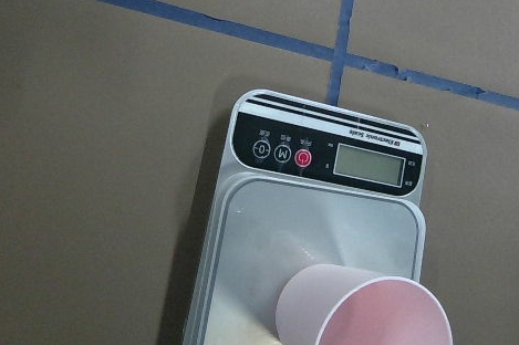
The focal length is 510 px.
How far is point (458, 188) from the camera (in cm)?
40.7
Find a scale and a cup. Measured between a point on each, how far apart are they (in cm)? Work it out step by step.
Scale: pixel (321, 181), depth: about 34.5 cm
Cup: pixel (350, 314), depth: about 30.7 cm
Gap across the image: about 7.5 cm
Depth gap = 34.5 - 30.7 = 3.8 cm
Straight-line distance = sqrt(gap across the image^2 + depth gap^2) = sqrt(7.5^2 + 3.8^2) = 8.4 cm
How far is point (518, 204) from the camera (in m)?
0.429
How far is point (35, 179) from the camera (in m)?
0.296
